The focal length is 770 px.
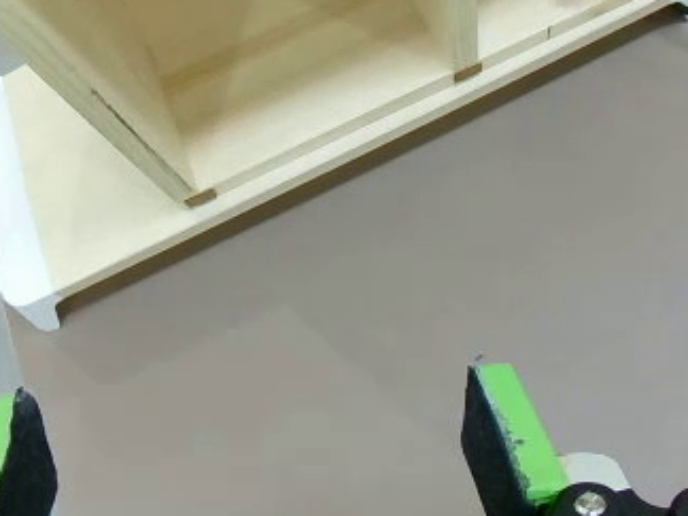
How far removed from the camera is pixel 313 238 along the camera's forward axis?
0.53m

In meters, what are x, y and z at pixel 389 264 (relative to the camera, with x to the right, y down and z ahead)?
(0.031, 0.005, 0.520)

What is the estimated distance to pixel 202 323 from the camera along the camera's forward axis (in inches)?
20.91

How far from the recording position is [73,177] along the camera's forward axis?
0.52m

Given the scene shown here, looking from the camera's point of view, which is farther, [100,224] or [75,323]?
[75,323]

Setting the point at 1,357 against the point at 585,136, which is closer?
the point at 585,136

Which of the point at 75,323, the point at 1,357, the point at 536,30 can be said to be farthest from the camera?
the point at 1,357

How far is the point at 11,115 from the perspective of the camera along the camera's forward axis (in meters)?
0.55

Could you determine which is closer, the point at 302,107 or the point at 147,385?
the point at 302,107

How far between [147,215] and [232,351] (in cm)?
10.9

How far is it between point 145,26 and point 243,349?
0.787 feet

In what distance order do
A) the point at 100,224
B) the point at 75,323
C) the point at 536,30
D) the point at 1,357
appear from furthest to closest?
the point at 1,357 > the point at 75,323 > the point at 100,224 > the point at 536,30

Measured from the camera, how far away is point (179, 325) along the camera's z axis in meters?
0.53

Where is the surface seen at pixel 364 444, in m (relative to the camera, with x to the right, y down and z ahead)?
(0.014, 0.122, 0.491)

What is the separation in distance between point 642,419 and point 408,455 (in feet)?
0.50

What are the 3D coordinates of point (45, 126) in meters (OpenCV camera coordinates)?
(-0.222, -0.095, 0.537)

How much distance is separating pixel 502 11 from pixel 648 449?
299mm

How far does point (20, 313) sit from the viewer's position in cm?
55.6

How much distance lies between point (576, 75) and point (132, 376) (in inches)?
15.17

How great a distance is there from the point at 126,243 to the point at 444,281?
0.21 meters

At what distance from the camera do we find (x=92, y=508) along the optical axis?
507 mm

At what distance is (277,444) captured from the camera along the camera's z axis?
1.641 feet

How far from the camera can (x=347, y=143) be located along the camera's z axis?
49.1 cm
